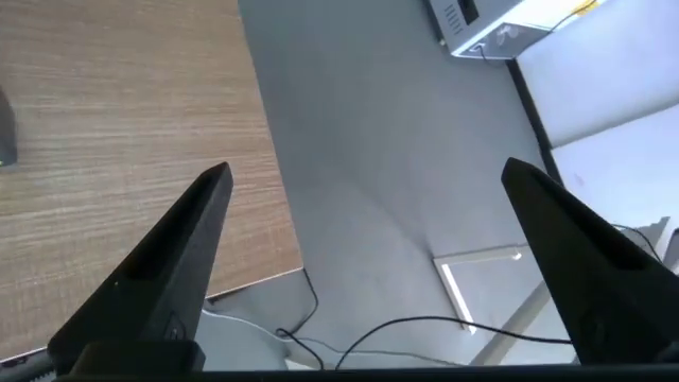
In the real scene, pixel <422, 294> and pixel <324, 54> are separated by ninety-nine centimetres, point to point.
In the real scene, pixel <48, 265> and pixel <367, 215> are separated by one hundred nine centimetres, point to point.
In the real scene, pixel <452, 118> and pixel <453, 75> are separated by twenty-six centimetres, point to point.
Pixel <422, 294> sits one hundred twenty-nine centimetres from the camera.
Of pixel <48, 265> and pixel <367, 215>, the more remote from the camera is pixel <367, 215>.
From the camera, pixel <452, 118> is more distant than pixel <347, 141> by thirty-eight centimetres.
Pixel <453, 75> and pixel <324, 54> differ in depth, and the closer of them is pixel <324, 54>.
